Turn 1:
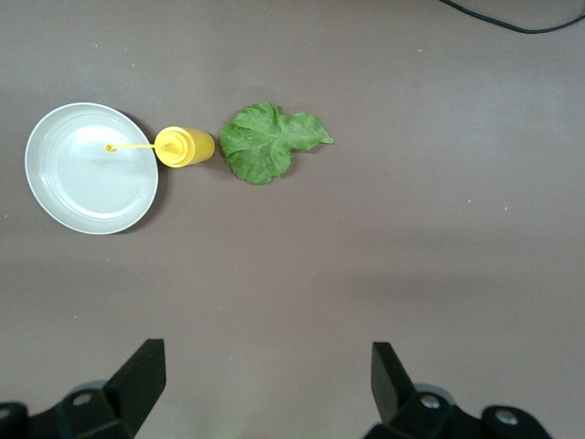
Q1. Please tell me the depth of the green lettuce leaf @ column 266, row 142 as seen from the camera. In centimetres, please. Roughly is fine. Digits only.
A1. 54

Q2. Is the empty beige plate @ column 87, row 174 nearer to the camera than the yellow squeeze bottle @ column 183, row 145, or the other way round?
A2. yellow squeeze bottle

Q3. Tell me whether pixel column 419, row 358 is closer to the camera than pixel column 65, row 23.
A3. Nope

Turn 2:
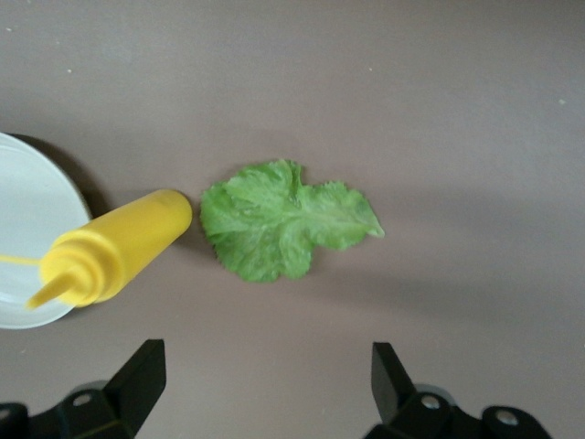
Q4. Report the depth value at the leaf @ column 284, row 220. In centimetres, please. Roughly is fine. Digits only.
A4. 32

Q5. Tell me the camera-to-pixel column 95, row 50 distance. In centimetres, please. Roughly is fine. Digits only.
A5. 31

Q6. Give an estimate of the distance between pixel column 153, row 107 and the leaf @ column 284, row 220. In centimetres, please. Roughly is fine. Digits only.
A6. 16

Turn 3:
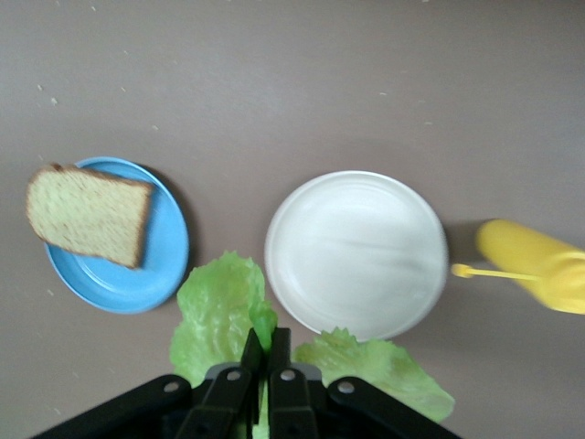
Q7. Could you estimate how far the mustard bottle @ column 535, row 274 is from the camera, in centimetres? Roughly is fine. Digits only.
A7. 27

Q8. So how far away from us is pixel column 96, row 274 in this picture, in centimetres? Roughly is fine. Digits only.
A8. 48

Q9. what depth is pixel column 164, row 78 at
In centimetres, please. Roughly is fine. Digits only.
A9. 42

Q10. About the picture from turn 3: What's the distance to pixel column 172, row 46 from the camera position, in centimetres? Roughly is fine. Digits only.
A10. 41

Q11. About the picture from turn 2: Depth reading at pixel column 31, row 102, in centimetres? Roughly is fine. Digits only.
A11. 32

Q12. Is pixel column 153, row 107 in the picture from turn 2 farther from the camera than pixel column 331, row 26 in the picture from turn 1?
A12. Nope

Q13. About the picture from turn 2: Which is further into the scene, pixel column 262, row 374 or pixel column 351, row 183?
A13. pixel column 262, row 374

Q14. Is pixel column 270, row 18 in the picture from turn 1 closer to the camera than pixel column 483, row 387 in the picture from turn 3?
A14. Nope

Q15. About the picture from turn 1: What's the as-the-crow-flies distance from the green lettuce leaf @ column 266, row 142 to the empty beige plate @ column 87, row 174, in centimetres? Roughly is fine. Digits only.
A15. 29

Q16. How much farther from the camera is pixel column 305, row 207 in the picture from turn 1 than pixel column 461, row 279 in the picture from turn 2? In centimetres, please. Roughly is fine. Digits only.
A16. 23

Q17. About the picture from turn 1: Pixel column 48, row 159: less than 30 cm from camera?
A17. Nope

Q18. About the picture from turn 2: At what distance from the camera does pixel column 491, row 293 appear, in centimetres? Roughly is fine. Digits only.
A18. 35

